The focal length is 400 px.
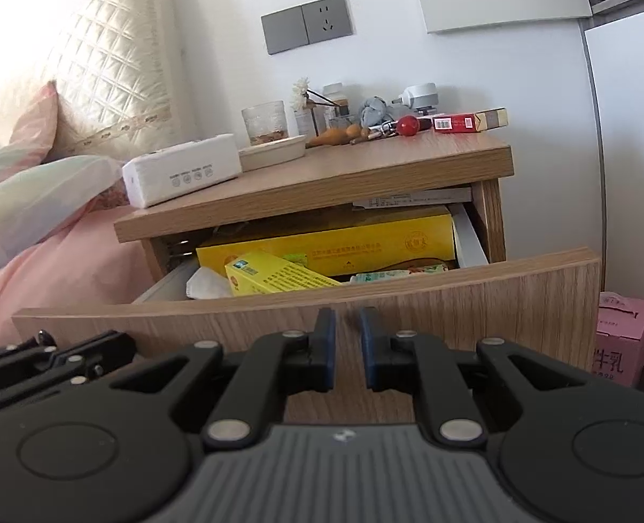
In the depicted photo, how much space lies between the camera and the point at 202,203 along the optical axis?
35.6 centimetres

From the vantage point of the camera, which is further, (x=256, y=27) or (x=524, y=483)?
(x=256, y=27)

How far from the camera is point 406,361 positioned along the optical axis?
95mm

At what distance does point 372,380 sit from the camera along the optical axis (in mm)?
96

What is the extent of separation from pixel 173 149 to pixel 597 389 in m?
0.460

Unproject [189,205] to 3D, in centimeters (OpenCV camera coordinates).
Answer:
(-12.6, -5.1, 36.0)

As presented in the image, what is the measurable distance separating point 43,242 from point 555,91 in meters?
0.914

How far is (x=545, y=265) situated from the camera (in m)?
0.132

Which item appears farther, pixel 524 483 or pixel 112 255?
pixel 112 255

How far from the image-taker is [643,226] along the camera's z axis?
1.770 feet

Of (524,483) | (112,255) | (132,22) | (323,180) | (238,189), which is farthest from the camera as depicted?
(132,22)

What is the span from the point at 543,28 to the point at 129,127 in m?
0.834

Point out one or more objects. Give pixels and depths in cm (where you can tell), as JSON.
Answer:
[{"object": "smaller yellow box", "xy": [276, 281]}, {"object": "pink milk carton box", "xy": [623, 340], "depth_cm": 47.7}, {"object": "large yellow box", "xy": [329, 246], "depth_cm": 37.3}, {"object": "wooden nightstand drawer", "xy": [308, 324]}]

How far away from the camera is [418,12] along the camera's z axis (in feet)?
2.060

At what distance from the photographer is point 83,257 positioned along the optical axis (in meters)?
0.452

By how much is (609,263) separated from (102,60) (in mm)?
1159

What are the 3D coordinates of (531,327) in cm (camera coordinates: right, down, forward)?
(8.0, 2.7, 13.7)

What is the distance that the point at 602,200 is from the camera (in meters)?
0.689
